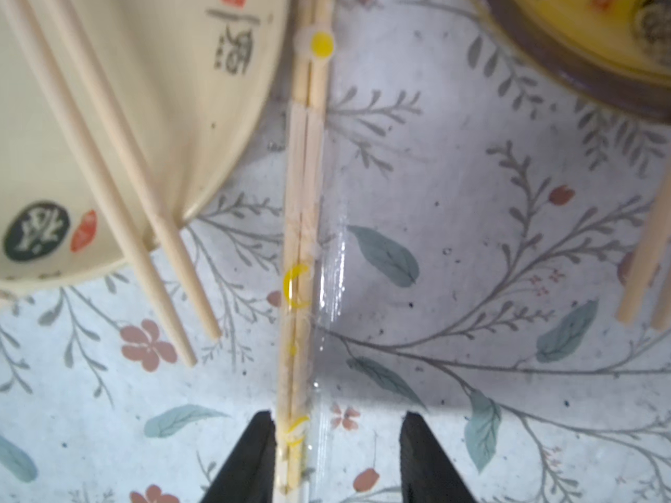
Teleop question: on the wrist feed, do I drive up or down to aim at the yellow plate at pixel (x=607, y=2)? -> Go up.
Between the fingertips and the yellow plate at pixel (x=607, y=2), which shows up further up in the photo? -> In the photo, the yellow plate at pixel (x=607, y=2) appears further up.
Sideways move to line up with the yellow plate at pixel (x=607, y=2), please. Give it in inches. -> I'd say 2.5in to the right.
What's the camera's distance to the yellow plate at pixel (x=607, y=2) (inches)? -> Depth: 3.3in.
